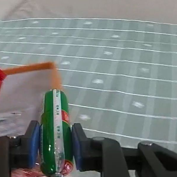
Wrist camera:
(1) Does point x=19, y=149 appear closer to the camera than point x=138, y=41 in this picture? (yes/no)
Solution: Yes
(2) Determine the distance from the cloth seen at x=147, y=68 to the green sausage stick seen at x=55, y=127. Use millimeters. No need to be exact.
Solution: 387
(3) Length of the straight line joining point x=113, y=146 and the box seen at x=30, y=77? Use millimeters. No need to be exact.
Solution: 303
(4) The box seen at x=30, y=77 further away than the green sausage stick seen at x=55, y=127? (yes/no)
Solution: Yes
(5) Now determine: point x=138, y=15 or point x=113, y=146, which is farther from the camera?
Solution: point x=138, y=15
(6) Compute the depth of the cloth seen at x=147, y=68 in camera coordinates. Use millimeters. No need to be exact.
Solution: 483
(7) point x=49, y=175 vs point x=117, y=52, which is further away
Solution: point x=117, y=52
